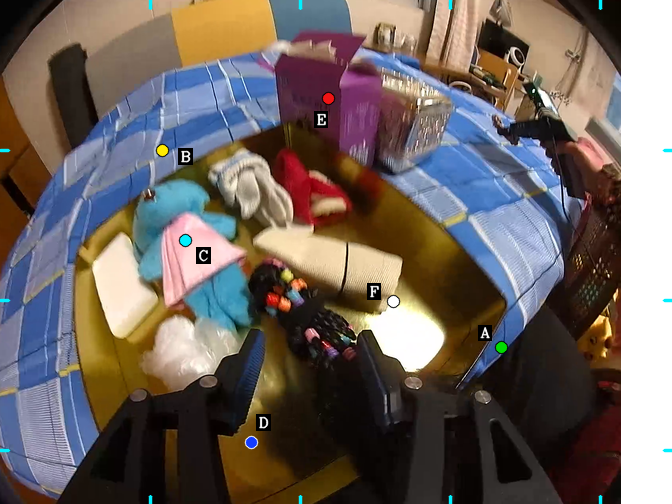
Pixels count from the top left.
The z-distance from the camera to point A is 0.17 m.
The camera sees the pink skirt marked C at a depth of 0.17 m.
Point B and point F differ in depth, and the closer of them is point F.
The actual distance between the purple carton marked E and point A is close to 0.28 m.
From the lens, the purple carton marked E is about 0.18 m away.
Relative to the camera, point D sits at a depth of 0.12 m.
